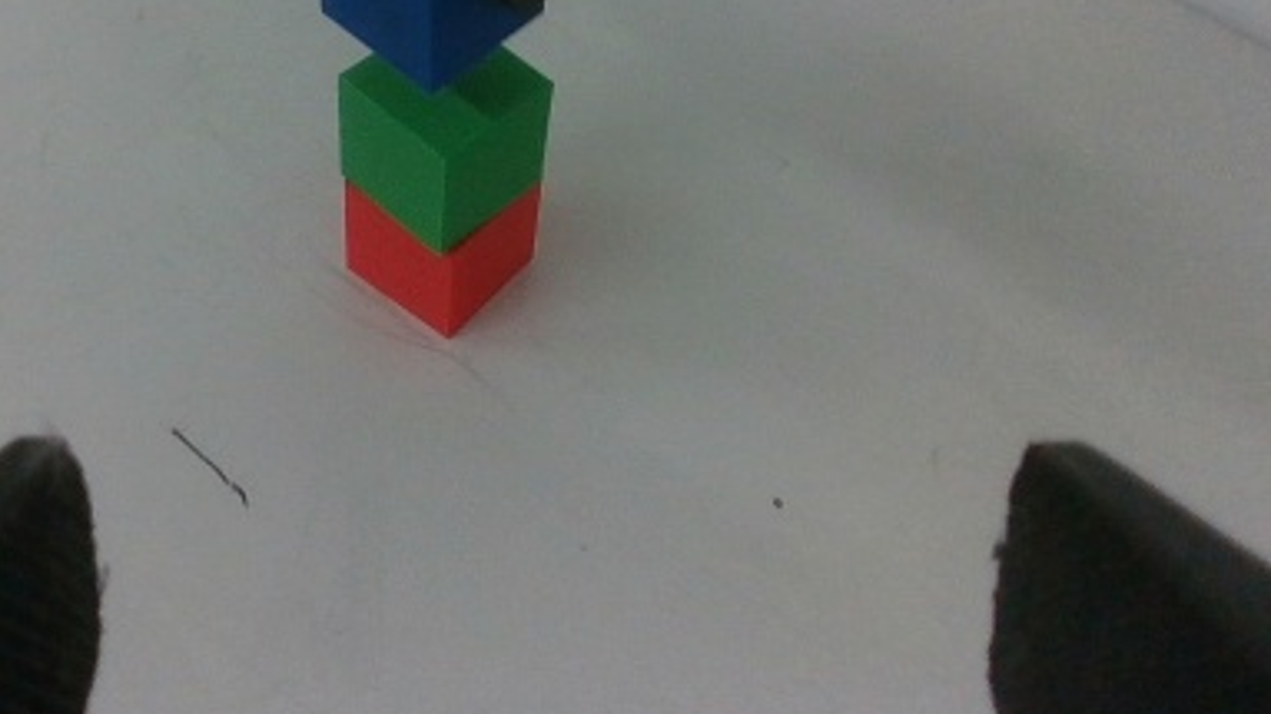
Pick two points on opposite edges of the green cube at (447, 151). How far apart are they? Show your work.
Actual span ≈ 6.8 cm
Endpoints: (341, 157), (544, 147)
Span in pixels = √((544 − 341)² + (157 − 147)²) = 203 px
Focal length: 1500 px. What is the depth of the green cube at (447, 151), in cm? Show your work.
Distance = focal length × actual span / span in pixels = 1500 × 6.8 / 203 = 50.2 cm
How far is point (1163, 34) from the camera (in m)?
0.67
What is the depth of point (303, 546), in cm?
49.1
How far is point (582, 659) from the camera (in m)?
0.47
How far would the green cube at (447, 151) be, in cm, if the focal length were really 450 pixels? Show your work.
Distance = focal length × actual span / span in pixels = 450 × 6.8 / 203 = 15.1 cm
